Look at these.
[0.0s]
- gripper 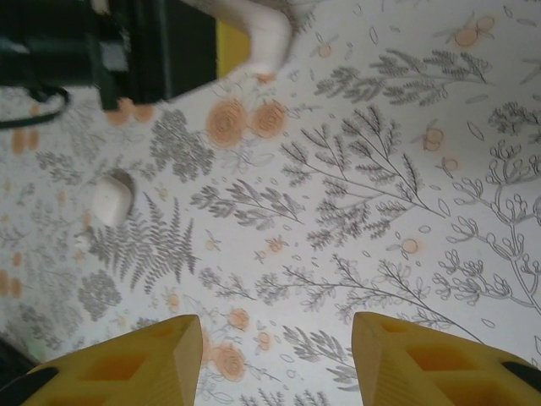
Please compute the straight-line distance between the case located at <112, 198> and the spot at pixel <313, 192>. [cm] 20.5
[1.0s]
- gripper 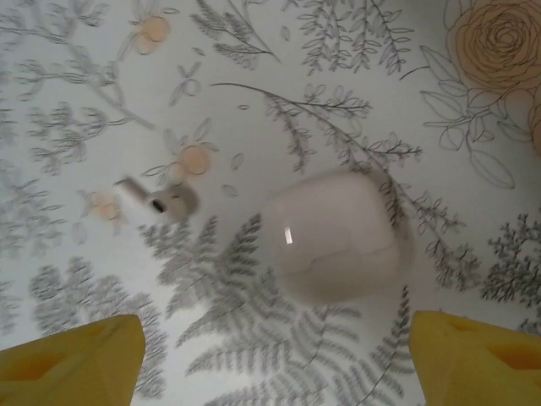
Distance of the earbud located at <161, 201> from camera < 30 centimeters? Yep
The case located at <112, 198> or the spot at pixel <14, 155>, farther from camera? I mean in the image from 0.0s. spot at pixel <14, 155>
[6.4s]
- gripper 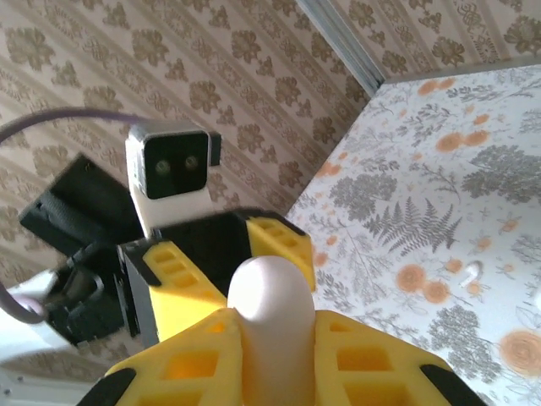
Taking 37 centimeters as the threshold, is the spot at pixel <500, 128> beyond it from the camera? Yep
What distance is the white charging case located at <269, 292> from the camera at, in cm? 8.2
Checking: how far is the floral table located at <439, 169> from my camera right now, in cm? 51.1
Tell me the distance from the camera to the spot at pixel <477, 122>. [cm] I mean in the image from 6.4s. 51.3
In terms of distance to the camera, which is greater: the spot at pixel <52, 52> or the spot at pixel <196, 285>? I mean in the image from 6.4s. spot at pixel <52, 52>
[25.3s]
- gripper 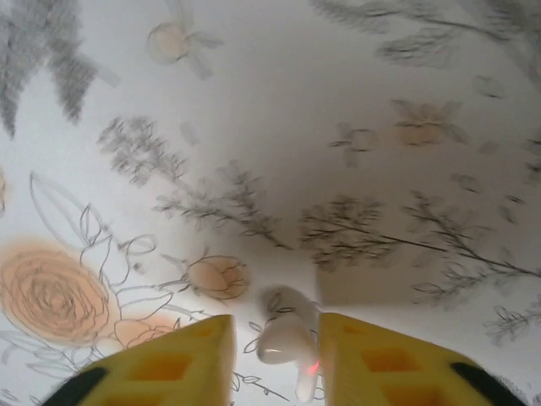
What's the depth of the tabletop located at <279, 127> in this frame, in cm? 8.3
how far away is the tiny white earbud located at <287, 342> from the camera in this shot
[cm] 10.0
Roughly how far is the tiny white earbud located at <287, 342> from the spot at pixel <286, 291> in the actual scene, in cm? 1.6
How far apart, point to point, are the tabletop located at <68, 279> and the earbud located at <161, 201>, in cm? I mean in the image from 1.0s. 6.3
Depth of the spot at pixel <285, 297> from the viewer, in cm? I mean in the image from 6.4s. 8.1
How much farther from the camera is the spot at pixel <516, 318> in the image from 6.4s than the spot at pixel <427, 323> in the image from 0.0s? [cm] 12.9
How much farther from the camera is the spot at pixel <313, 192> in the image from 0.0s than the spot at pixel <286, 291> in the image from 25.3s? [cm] 13.9
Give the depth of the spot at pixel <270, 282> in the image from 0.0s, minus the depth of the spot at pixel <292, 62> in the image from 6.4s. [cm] -50.7
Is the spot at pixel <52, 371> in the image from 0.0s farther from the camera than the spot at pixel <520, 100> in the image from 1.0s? Nope
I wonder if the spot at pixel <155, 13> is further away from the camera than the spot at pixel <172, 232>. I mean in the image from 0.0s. Nope
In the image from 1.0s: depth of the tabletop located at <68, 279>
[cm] 14.5
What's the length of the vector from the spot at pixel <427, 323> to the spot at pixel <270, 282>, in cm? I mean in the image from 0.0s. 11.1
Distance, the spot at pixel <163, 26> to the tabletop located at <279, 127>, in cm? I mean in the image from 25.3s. 3.6
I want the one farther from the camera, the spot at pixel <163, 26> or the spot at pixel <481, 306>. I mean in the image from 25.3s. spot at pixel <481, 306>
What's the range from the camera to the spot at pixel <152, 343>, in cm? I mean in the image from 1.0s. 14.2
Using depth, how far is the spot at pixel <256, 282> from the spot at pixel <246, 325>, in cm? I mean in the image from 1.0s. 1.8
